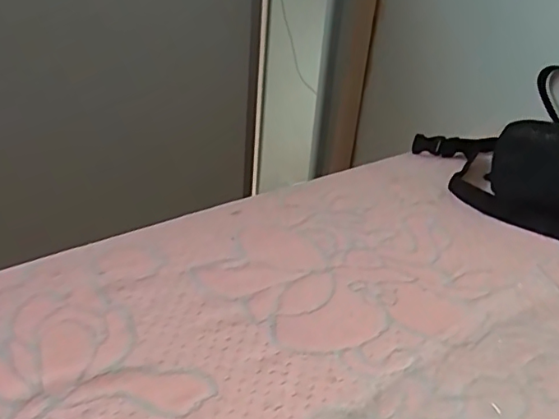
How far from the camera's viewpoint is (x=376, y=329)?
0.445m

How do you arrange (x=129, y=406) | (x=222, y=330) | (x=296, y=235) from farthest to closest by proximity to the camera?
(x=296, y=235), (x=222, y=330), (x=129, y=406)

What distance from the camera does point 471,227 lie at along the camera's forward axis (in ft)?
1.930

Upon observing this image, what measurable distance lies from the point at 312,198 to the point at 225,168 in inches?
28.05

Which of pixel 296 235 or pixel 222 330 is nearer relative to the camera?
pixel 222 330

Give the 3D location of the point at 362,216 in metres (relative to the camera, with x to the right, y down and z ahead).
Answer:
(0.090, 0.008, 0.588)

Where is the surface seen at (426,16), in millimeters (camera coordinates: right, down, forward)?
(267, -353, 988)

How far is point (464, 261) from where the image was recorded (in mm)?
535

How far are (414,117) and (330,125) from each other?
0.316 m

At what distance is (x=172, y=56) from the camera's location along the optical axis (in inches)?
43.48

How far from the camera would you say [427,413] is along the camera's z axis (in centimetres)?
37.7

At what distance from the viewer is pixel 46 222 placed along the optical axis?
113.8 cm

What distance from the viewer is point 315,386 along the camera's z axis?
0.395 m

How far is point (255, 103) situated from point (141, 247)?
2.765 feet

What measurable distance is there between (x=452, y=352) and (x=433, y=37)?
0.724 metres

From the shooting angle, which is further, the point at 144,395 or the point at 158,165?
the point at 158,165

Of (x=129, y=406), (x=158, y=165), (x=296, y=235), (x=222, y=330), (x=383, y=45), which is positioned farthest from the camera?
(x=158, y=165)

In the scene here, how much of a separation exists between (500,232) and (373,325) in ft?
0.719

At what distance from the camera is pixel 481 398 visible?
1.282 ft

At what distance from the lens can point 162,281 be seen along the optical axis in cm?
47.9

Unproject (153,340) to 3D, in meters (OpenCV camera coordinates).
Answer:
(-0.094, 0.098, 0.420)

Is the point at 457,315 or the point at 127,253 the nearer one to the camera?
the point at 457,315

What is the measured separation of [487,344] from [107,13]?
2.699ft
